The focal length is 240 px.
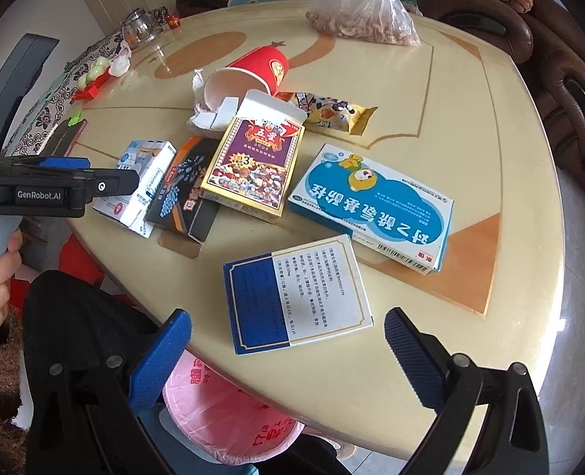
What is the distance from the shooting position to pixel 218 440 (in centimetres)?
30.3

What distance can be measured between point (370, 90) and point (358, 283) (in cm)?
22.4

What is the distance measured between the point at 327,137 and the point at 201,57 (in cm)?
34.4

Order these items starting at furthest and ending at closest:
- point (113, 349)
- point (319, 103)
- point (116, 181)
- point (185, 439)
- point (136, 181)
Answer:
1. point (185, 439)
2. point (113, 349)
3. point (319, 103)
4. point (136, 181)
5. point (116, 181)

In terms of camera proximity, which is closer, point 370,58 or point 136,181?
point 136,181

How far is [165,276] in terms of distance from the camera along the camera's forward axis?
7.26 inches

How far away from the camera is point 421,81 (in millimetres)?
230

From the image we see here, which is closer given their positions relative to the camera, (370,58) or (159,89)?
(370,58)

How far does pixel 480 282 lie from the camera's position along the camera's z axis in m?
0.143

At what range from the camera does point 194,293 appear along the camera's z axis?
175 mm

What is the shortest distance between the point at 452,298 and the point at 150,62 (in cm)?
72.4

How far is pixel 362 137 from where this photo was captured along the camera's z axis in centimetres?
20.5

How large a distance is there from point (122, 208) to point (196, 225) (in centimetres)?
7.2

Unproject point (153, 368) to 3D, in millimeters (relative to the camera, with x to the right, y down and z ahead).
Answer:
(-52, 49, 69)

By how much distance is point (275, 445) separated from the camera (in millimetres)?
275

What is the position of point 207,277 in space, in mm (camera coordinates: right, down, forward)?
(-67, 31, 178)

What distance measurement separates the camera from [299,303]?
0.139 m

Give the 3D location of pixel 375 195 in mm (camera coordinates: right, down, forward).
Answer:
(57, -29, 157)

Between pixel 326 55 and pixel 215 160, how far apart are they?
0.259 meters

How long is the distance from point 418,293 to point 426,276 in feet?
0.045

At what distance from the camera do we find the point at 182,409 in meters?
0.325

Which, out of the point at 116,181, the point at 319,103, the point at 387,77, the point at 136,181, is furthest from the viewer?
the point at 387,77
